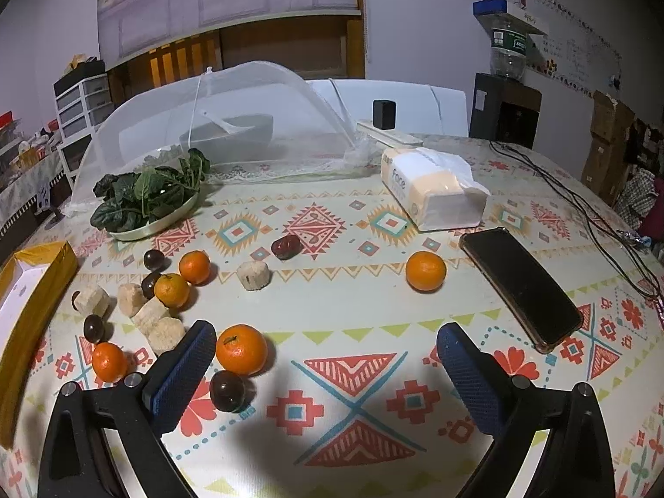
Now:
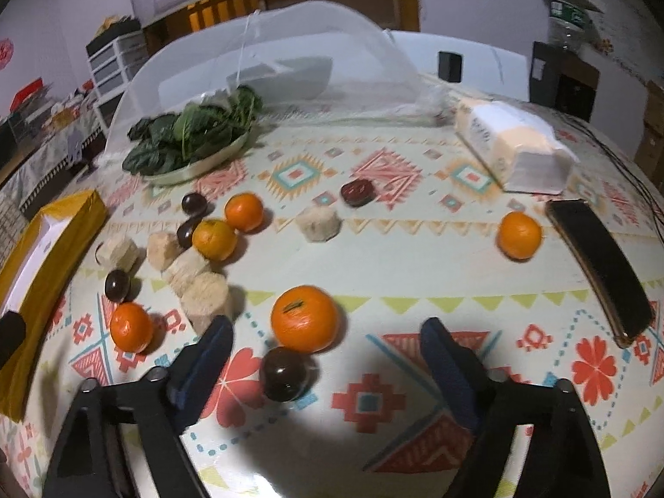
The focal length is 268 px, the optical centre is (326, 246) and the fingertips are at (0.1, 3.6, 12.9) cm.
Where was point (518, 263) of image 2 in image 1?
[425, 294]
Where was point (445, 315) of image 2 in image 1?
[356, 343]
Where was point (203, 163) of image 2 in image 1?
[160, 222]
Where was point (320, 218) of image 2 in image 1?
[253, 271]
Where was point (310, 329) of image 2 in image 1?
[243, 356]
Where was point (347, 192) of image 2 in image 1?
[276, 247]
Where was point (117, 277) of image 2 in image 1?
[94, 321]
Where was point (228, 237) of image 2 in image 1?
[182, 289]
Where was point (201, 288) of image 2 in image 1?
[163, 329]
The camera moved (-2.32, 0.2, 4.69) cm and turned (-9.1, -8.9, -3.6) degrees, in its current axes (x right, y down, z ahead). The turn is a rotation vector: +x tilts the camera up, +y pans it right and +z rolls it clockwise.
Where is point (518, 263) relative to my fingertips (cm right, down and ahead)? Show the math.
Same point in image 1: (425, 294)
Lens distortion: too large to triangulate
Depth by eye ~ 16.2 cm
Right of the camera ~ 14.3 cm
Down from the camera ~ 1.3 cm
From the fingertips = (right, down, depth) - fingertips = (14.3, 1.3, 16.2) - (0.1, 3.6, 12.9) = (14.2, -2.3, 3.3) cm
Would the fingertips close on that exact spot? no
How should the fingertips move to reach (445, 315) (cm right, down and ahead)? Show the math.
Same point in image 1: (356, 343)
Lens distortion: too large to triangulate
Depth by eye ~ 14.6 cm
Right of the camera ~ 7.2 cm
Down from the camera ~ 4.2 cm
From the fingertips = (right, down, depth) - fingertips = (7.2, 4.2, 14.6) - (0.1, 3.6, 12.9) = (7.1, 0.6, 1.7) cm
Would the fingertips close on that exact spot? no
